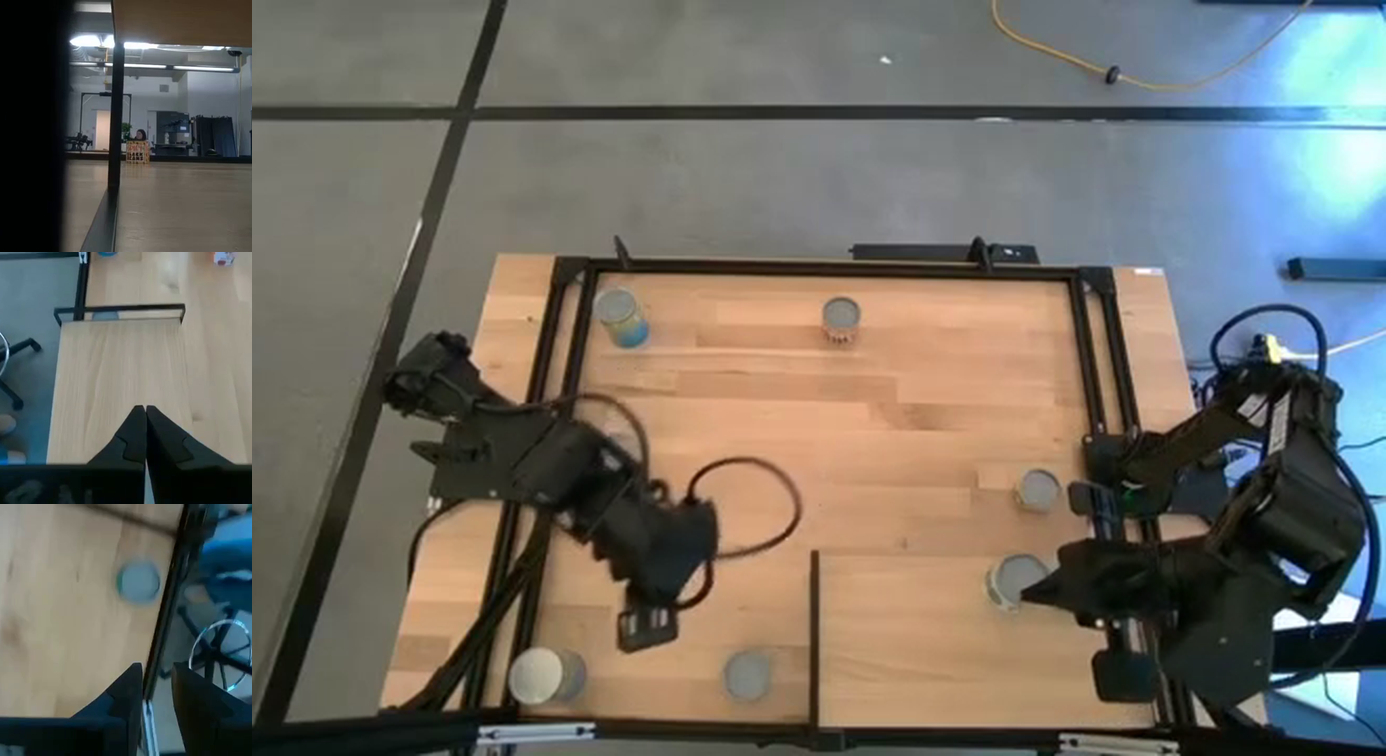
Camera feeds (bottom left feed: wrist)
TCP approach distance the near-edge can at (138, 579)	0.28 m
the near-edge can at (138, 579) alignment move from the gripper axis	left by 0.00 m, then up by 0.01 m
